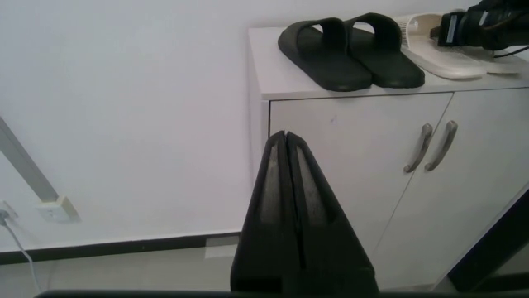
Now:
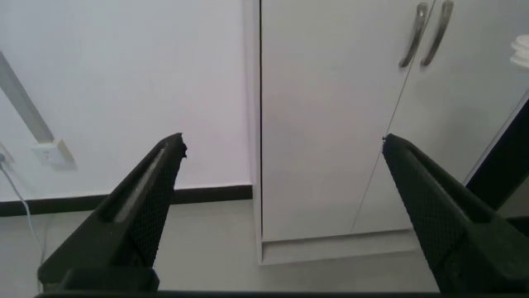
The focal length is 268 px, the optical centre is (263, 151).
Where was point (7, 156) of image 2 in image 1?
[10, 212]
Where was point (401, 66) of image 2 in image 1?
[406, 171]
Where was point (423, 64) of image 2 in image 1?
[428, 169]
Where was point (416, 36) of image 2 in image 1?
[422, 151]
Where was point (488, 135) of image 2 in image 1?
[486, 214]
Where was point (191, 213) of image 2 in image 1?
[194, 257]
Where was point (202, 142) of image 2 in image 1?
[205, 197]
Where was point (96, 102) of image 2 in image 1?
[100, 165]
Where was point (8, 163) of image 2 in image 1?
[12, 219]
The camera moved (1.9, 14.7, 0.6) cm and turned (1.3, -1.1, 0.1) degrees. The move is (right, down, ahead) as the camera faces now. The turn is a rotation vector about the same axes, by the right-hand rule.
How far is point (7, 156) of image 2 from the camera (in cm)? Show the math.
Match in image 1: (10, 212)
Lens distortion: too large to triangulate
Depth ~ 61.2 cm
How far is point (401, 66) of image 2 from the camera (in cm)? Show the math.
Match in image 1: (406, 171)
Lens distortion: small
Without the rotation = (406, 171) rotated by (-1.3, 1.1, -0.1) degrees = (413, 177)
Disparity in y = 177 - 66 = 111 px
Pixels from centre = 177 - 151 = 26 px
Depth = (focal length * move down - pixels from centre * move ahead) / disparity = (268 * 14.7 - 26 * 0.6) / 111 = (3939.6 - 15.6) / 111 = 3924 / 111 = 35.4 cm
